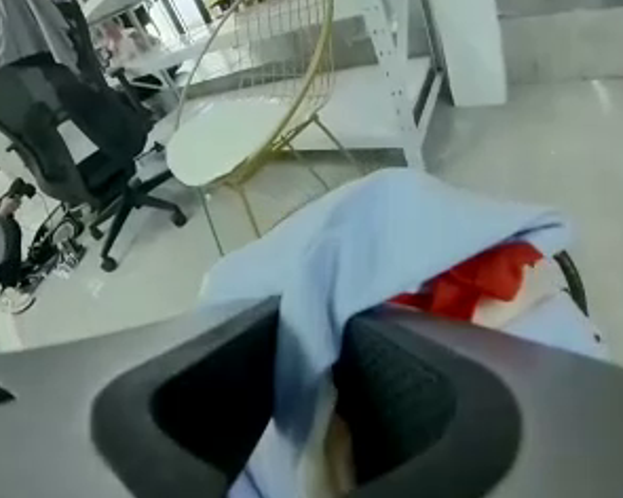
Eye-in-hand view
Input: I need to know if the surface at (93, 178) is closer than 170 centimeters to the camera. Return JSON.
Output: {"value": true}
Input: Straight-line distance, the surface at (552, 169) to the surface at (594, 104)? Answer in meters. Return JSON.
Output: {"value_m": 0.401}
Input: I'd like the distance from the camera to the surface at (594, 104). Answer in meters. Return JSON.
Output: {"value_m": 0.823}
